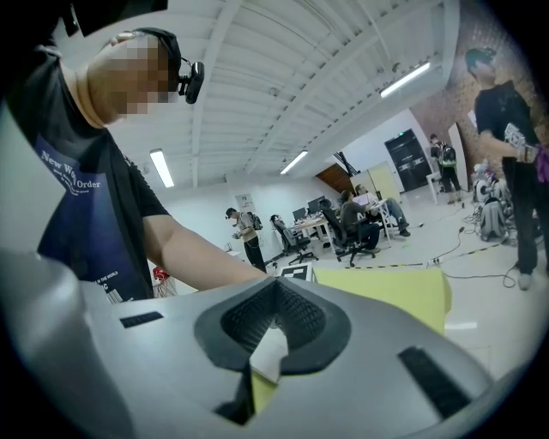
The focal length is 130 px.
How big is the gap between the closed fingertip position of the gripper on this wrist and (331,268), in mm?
2217

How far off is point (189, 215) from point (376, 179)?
6402mm

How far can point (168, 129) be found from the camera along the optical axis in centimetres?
140.6

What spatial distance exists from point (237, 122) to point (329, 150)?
9.362 ft

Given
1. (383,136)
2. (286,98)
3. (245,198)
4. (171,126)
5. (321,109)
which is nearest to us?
(171,126)

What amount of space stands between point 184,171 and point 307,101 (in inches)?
114.96

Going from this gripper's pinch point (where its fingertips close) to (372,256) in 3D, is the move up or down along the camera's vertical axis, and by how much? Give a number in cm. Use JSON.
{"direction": "down", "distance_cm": 57.2}

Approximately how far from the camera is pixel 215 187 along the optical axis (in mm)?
3414

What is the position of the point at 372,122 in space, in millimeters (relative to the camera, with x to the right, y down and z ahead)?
(2390, -2304, 2367)

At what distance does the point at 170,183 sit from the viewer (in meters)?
2.099

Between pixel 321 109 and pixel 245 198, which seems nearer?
pixel 321 109

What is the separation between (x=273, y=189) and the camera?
4.288 metres

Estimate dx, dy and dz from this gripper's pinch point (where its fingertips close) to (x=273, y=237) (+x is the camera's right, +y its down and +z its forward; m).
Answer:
(-0.087, 0.632, 3.703)

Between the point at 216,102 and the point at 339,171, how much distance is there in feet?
17.358

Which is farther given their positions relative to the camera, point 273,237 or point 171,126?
point 273,237

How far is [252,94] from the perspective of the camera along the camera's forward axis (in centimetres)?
145.7

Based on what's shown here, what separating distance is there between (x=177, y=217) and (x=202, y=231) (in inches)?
28.40

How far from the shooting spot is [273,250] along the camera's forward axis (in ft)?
12.144

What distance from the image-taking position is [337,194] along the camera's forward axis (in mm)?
6235

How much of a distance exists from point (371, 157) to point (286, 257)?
19.987 feet

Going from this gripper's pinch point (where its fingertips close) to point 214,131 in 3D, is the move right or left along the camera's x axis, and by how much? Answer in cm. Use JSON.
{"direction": "left", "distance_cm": 106.5}

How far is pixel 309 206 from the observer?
356.0 cm

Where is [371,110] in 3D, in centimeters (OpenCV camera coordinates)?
(223.8, -248.2, 215.3)

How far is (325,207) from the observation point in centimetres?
193.7

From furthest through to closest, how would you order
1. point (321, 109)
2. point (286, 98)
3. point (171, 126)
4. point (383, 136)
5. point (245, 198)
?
1. point (383, 136)
2. point (245, 198)
3. point (321, 109)
4. point (286, 98)
5. point (171, 126)

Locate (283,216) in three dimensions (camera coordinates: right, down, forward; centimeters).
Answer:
(23.1, 5.2, 419.6)

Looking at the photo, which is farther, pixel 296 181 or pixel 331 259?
pixel 296 181
